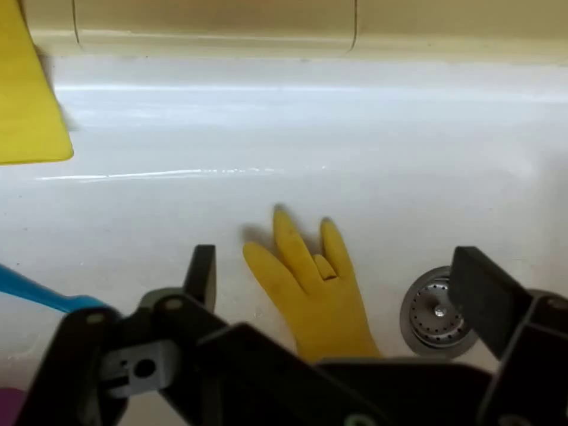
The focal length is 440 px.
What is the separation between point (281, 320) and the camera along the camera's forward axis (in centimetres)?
46.7

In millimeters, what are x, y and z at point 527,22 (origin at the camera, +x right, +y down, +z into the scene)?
(149, -117, 282)

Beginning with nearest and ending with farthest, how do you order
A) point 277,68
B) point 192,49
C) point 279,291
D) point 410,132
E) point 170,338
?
1. point 170,338
2. point 192,49
3. point 277,68
4. point 279,291
5. point 410,132

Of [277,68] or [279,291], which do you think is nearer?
[277,68]

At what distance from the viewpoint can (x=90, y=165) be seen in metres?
0.393

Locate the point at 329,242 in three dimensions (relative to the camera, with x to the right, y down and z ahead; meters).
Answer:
(0.046, 0.031, 0.457)

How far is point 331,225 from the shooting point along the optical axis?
1.512 ft

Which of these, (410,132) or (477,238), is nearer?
(410,132)

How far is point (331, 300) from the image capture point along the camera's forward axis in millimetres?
448

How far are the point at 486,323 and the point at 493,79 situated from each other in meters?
0.224

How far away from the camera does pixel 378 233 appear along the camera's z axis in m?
0.481

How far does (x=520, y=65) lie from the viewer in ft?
0.983

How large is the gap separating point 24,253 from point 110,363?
357 millimetres

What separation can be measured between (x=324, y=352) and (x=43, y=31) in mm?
377

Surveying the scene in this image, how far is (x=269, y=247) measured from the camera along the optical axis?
1.479 ft

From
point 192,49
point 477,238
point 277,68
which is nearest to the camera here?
point 192,49

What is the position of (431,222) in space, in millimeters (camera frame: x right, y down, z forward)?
(161, 10, 495)

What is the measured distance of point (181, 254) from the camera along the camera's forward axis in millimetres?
430

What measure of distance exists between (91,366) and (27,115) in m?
0.219

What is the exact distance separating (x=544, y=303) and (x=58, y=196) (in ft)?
1.279

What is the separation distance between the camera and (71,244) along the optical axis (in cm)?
40.1

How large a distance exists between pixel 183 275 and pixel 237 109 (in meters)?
0.184

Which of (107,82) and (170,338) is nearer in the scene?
(170,338)
